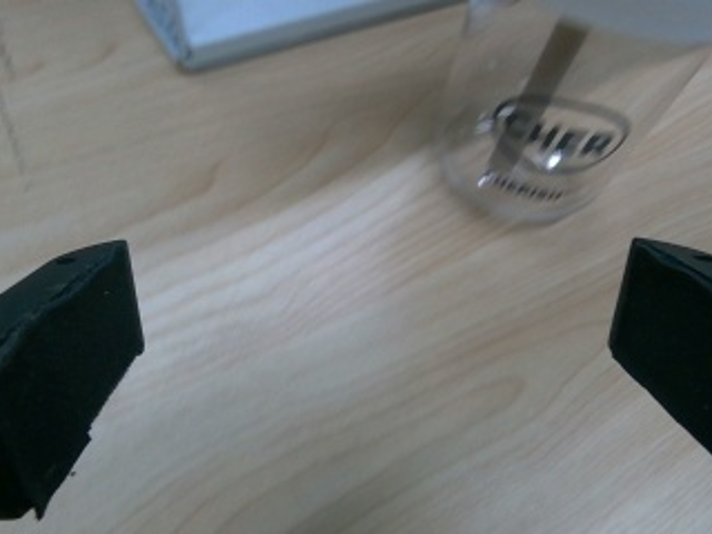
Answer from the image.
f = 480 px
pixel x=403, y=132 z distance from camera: 21.6 centimeters
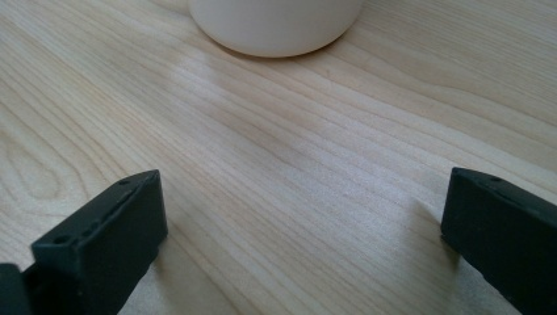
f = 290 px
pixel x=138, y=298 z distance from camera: 8.5 centimeters
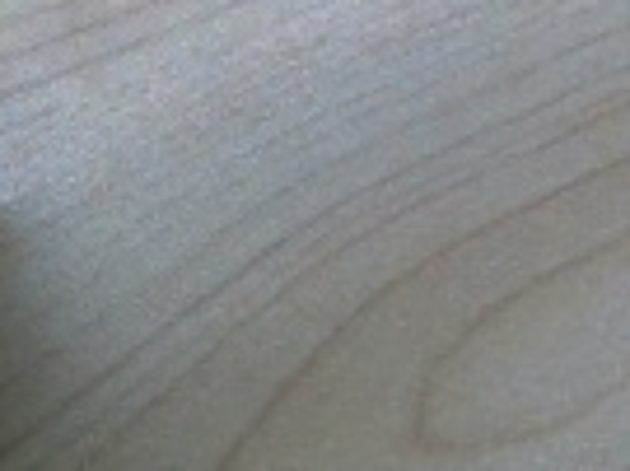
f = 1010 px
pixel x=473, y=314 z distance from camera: 9.4 centimeters
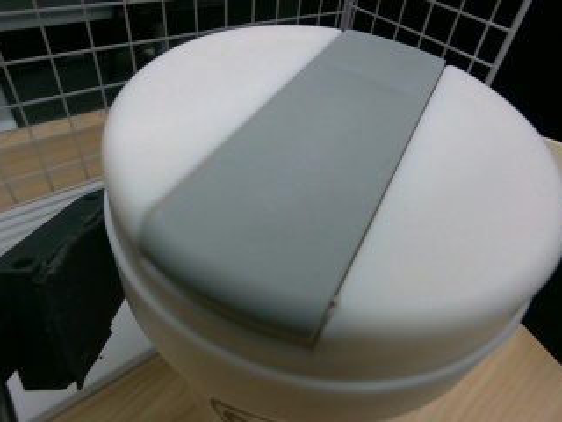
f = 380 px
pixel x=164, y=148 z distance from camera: 6.1 centimeters
